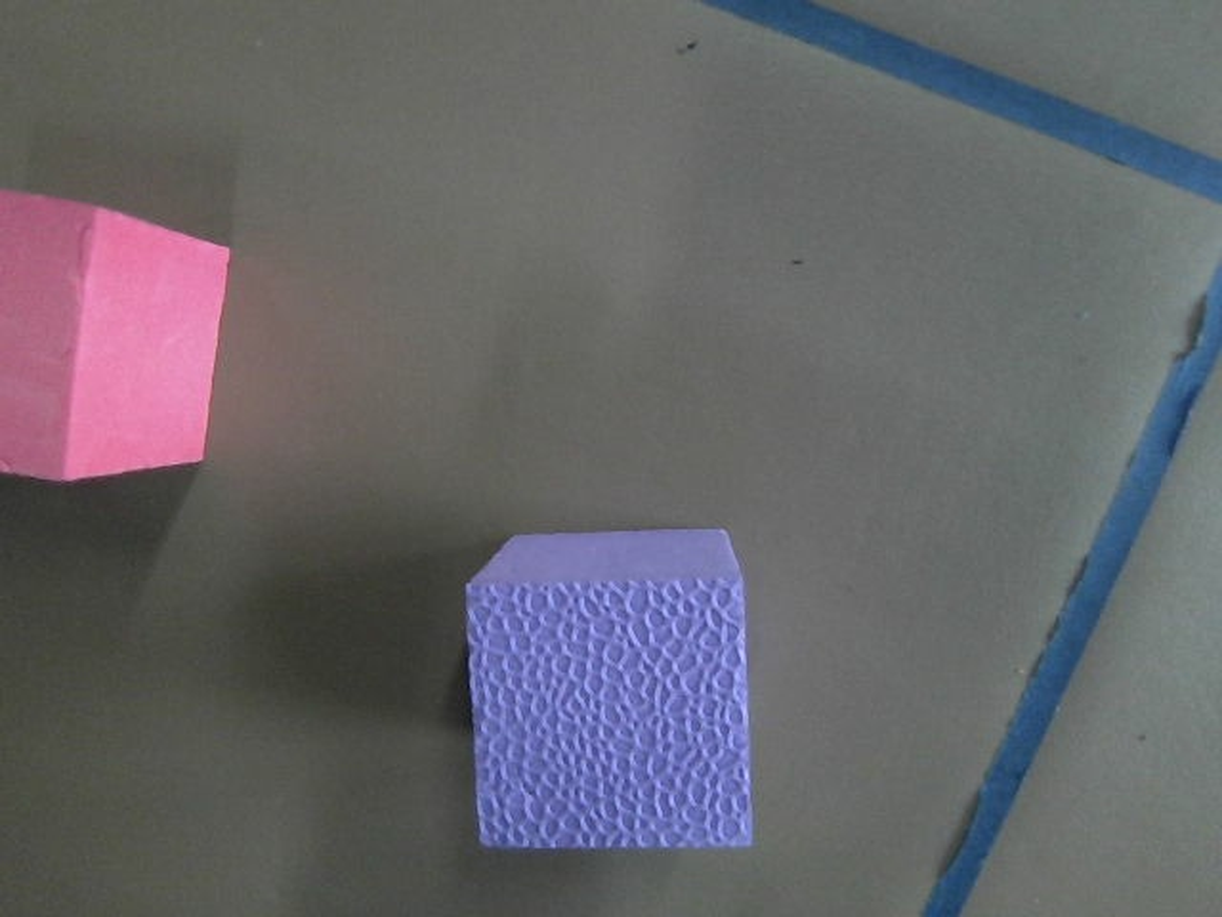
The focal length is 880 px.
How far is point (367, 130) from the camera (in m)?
0.25
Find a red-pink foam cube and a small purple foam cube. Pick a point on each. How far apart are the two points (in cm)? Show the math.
Red-pink foam cube: pixel (107, 342), depth ~ 20.5 cm
Small purple foam cube: pixel (611, 719), depth ~ 19.7 cm
Gap in the image plane ~ 14.5 cm
Depth gap = 20.5 - 19.7 = 0.8 cm
Distance = sqrt(gap in the image plane**2 + depth gap**2) = sqrt(14.5**2 + 0.8**2) = 14.5 cm
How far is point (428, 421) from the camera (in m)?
0.25
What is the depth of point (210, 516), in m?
0.26
